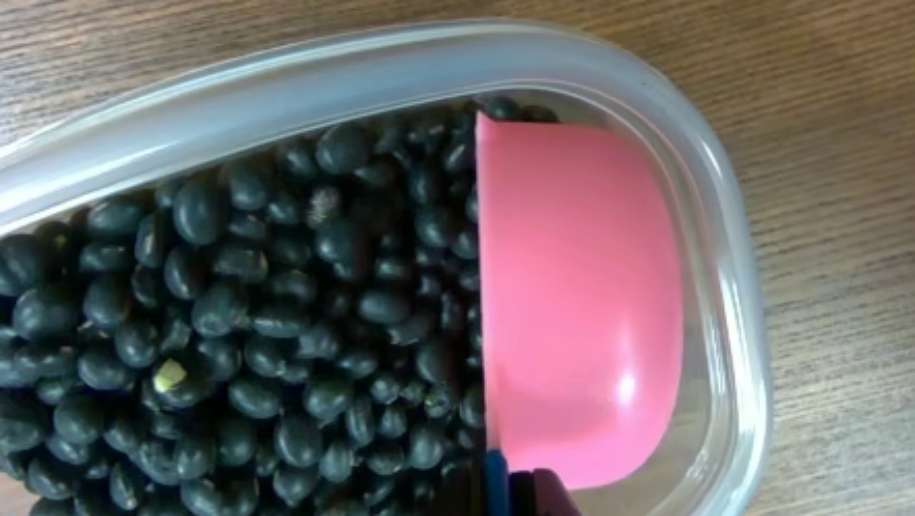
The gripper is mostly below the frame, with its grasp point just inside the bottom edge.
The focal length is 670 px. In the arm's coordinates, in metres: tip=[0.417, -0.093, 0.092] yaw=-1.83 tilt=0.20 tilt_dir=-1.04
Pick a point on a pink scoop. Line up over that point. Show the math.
Pink scoop: at (576, 307)
Where the gripper would land: (489, 425)
Error right in the picture: about 0.016 m
Error up in the picture: about 0.019 m
Picture right, in the arm's axes = (cos(yaw), sin(yaw)) = (cos(-1.83), sin(-1.83)) = (-0.256, -0.967)
Picture up, in the arm's axes = (-sin(yaw), cos(yaw)) = (0.967, -0.256)
Move = error right * picture right + error up * picture up = 0.016 * (-0.256, -0.967) + 0.019 * (0.967, -0.256) = (0.014, -0.020) m
Target = tip + move = (0.417, -0.093) + (0.014, -0.020) = (0.431, -0.113) m
Distance to move = sqrt(0.014^2 + (-0.020)^2) = 0.024 m
Lined up already (within 0.02 m)? 0.024 >= 0.02, so no
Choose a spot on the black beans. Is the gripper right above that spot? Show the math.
Black beans: at (203, 380)
Where the gripper would land: (489, 425)
Error right in the picture: about -0.051 m
Error up in the picture: about 0.002 m
Picture right, in the arm's axes = (cos(yaw), sin(yaw)) = (cos(-1.83), sin(-1.83)) = (-0.256, -0.967)
Picture up, in the arm's axes = (-sin(yaw), cos(yaw)) = (0.967, -0.256)
Move = error right * picture right + error up * picture up = -0.051 * (-0.256, -0.967) + 0.002 * (0.967, -0.256) = (0.015, 0.049) m
Target = tip + move = (0.417, -0.093) + (0.015, 0.049) = (0.432, -0.044) m
Distance to move = sqrt(0.015^2 + 0.049^2) = 0.051 m
Lined up (within 0.02 m)? 0.051 >= 0.02, so no
